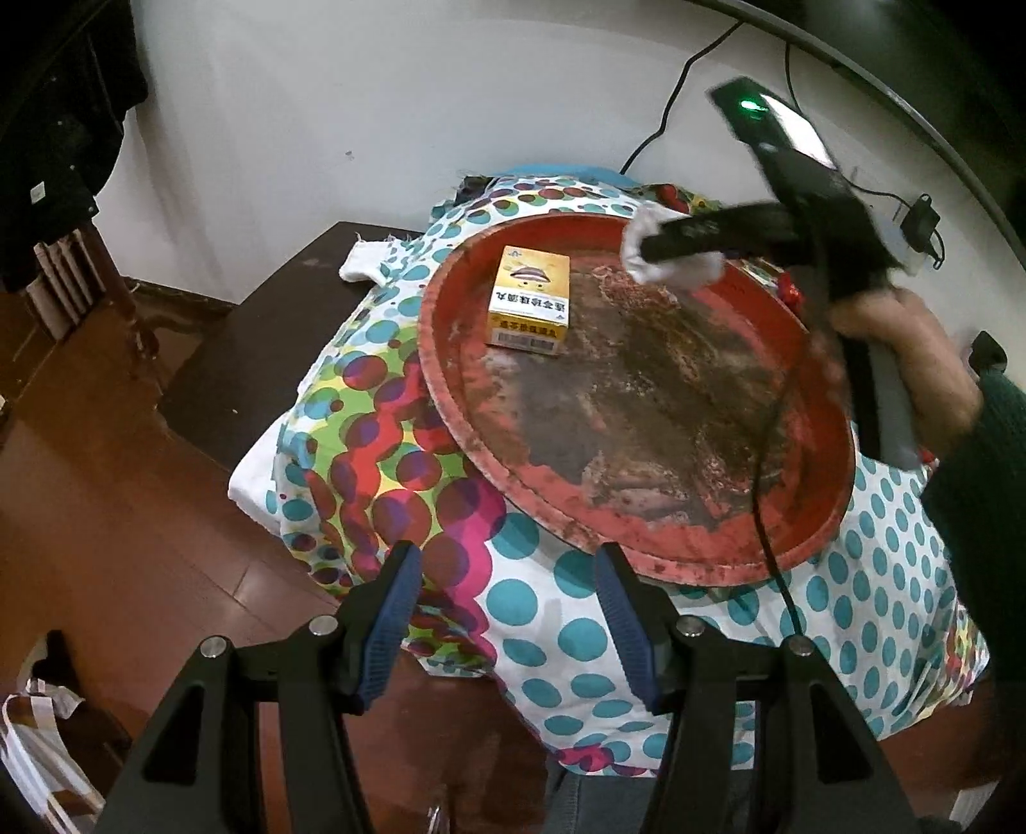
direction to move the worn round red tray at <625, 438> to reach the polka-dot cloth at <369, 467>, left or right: left
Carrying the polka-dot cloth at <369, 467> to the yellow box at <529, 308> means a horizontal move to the right in the frame.
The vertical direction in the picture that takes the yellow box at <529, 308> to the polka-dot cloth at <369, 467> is down.
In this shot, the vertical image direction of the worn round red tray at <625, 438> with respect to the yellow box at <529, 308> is down.
